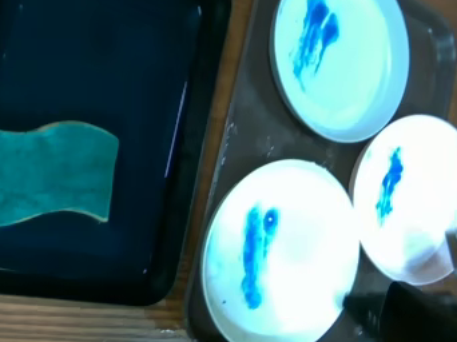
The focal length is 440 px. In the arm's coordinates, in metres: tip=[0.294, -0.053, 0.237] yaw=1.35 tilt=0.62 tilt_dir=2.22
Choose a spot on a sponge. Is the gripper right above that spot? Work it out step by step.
Sponge: at (34, 171)
Where the gripper would land: (29, 201)
Gap right in the image ≈ 0.003 m
Gap up in the image ≈ 0.020 m
Image right, in the arm's axes = (cos(yaw), sin(yaw)) = (cos(1.35), sin(1.35)) = (0.219, 0.976)
Image up, in the arm's axes = (-sin(yaw), cos(yaw)) = (-0.976, 0.219)
Move = gap right × image right + gap up × image up = 0.003 × (0.219, 0.976) + 0.020 × (-0.976, 0.219) = (-0.019, 0.007) m
Target = tip + move = (0.294, -0.053) + (-0.019, 0.007) = (0.275, -0.046) m
Length of the move = √((-0.019)² + 0.007²) = 0.02025 m
Lined up (within 0.02 m)? 0.02025 ≥ 0.02, so no
